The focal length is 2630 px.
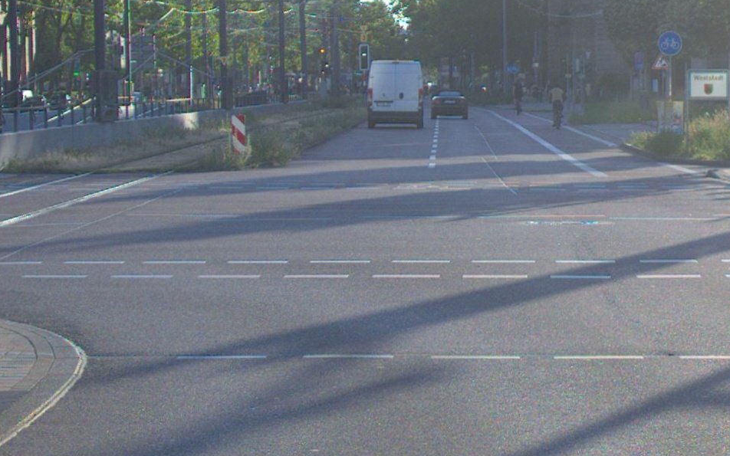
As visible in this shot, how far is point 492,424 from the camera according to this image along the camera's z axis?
12.0 m

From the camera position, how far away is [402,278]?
20.8 meters

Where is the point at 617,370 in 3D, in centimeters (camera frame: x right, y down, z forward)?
(139, 78, 1439)

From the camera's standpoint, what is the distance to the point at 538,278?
68.3 feet

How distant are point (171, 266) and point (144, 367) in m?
8.24

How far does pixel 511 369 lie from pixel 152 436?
3127 mm

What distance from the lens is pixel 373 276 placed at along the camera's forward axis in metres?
21.4

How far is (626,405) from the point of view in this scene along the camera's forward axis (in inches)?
505

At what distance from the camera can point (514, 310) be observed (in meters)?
18.1

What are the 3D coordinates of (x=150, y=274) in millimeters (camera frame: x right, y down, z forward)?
(-1745, 379, 21596)

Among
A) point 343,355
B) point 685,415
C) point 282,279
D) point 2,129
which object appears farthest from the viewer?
point 2,129

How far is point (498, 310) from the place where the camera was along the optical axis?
18110 millimetres

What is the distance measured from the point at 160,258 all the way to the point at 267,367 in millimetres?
9313

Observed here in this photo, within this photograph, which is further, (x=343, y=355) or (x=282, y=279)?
(x=282, y=279)

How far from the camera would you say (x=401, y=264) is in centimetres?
2270

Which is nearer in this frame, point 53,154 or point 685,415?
point 685,415

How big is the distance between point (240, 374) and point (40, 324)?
11.1ft

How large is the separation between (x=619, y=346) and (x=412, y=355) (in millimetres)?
1329

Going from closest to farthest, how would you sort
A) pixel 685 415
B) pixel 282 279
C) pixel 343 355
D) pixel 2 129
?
pixel 685 415, pixel 343 355, pixel 282 279, pixel 2 129

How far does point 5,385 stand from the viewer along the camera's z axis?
44.4 ft

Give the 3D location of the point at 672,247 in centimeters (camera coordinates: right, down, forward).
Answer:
(291, 18, 2487)

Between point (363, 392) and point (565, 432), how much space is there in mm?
1905
